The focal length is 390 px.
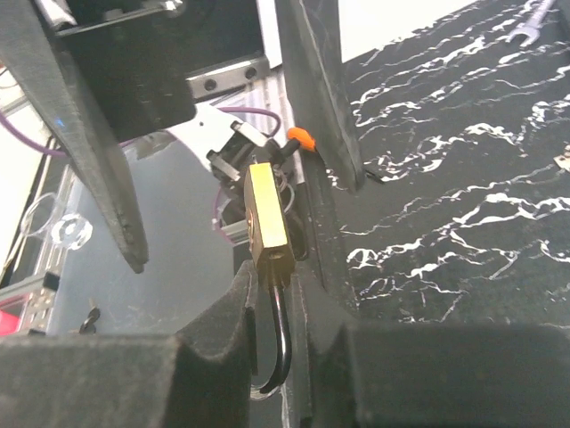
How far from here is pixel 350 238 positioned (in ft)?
1.622

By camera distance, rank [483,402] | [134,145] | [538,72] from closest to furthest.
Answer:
1. [483,402]
2. [538,72]
3. [134,145]

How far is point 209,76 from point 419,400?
17.0 centimetres

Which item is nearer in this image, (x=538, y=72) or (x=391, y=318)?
(x=391, y=318)

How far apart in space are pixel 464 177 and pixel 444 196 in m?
0.033

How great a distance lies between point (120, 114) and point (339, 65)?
0.319 feet

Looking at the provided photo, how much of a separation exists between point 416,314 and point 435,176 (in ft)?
0.583

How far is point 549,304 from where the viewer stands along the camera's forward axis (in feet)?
1.195

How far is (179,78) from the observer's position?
0.167 m

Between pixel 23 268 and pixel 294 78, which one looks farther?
pixel 23 268

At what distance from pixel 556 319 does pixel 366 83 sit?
1.404ft

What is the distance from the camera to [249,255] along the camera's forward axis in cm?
55.1

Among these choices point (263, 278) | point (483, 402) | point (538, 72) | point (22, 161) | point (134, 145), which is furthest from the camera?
point (22, 161)

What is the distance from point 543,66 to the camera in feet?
1.639

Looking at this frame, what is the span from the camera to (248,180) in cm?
13.2

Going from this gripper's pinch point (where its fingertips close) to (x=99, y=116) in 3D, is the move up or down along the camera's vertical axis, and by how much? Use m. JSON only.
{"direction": "up", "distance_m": 0.053}

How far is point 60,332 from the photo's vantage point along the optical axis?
25.41 inches

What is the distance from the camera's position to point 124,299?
2.024ft

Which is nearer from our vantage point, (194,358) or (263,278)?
(194,358)

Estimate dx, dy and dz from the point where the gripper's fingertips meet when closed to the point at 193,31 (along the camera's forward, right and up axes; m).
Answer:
(0.018, -0.031, 0.098)

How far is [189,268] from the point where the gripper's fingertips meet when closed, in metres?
0.466

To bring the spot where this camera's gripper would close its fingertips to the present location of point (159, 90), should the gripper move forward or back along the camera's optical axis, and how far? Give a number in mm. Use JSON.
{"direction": "forward", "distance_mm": 18}

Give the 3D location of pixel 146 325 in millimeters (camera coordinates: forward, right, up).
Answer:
(569, -206, -166)

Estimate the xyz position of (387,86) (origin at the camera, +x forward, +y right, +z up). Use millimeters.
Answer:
(602, 160, 197)

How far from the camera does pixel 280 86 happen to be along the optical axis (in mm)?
725

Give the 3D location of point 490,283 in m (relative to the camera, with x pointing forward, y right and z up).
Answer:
(0.396, 0.212, -0.072)

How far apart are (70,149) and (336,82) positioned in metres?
0.086
